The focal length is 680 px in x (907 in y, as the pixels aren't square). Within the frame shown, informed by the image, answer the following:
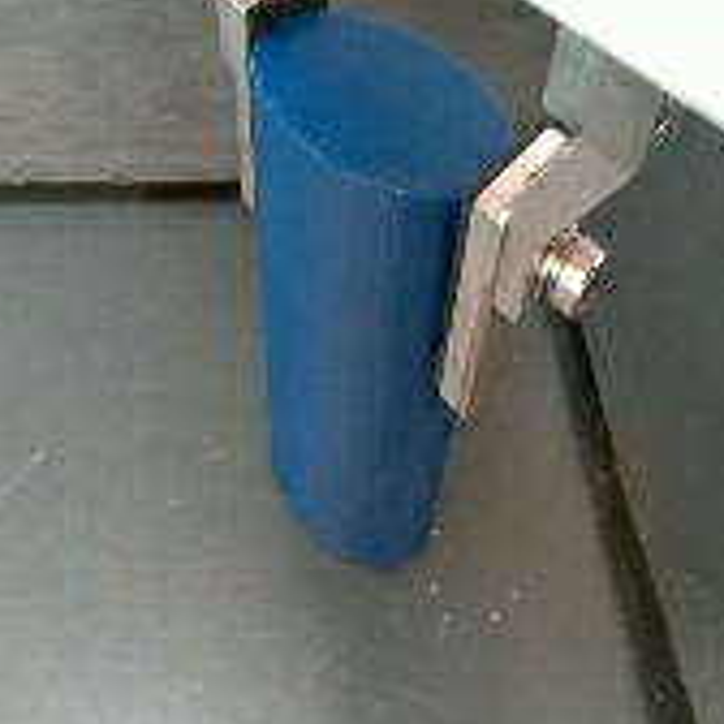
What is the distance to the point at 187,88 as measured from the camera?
0.249 meters

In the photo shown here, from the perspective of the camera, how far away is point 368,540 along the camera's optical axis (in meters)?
0.182

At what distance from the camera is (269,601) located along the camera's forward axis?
0.598 ft

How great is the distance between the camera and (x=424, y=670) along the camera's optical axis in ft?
0.575

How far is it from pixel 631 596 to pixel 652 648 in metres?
0.012

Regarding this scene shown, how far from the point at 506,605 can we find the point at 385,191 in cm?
10.2

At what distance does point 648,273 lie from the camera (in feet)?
0.700

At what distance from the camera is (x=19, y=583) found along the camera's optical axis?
180mm

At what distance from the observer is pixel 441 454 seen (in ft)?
0.576

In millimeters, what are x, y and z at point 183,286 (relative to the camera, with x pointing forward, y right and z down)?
(238, -64, -20)

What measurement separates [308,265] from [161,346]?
0.100 metres

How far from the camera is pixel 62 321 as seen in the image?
22.7cm

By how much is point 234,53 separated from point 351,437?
0.071m

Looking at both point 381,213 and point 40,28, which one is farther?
point 40,28

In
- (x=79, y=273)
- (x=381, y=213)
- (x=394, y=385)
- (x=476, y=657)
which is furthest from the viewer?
(x=79, y=273)

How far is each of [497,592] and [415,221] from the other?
94 mm

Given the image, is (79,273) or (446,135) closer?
(446,135)

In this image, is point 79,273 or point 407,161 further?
point 79,273

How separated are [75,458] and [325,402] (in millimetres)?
89

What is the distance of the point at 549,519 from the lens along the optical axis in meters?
0.200

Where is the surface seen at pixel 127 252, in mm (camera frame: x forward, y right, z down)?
(245, -86, -30)

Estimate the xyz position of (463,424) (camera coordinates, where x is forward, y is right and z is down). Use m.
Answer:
(0.215, 0.032, 0.015)

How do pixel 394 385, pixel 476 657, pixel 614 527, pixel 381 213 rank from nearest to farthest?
1. pixel 381 213
2. pixel 394 385
3. pixel 476 657
4. pixel 614 527
